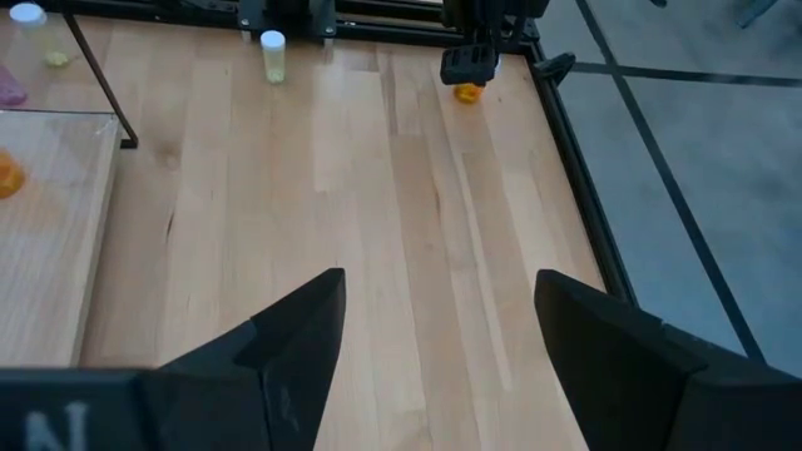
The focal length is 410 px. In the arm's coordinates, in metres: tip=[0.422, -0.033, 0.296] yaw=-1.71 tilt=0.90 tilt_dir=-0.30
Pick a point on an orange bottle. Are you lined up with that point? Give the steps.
Orange bottle: at (13, 176)
Spot straight below the gripper: (347, 406)
Error right in the picture ~ -0.299 m
Error up in the picture ~ 0.165 m
Picture right, in the arm's axes = (cos(yaw), sin(yaw)) = (cos(-1.71), sin(-1.71)) = (-0.139, -0.990)
Picture up, in the arm's axes = (-sin(yaw), cos(yaw)) = (0.990, -0.139)
Move = error right * picture right + error up * picture up = -0.299 * (-0.139, -0.990) + 0.165 * (0.990, -0.139) = (0.205, 0.273) m
New position = tip + move = (0.422, -0.033) + (0.205, 0.273) = (0.627, 0.240) m
Length of the move = sqrt(0.205**2 + 0.273**2) = 0.341 m
Lined up (within 0.02 m)? 0.341 >= 0.02, so no
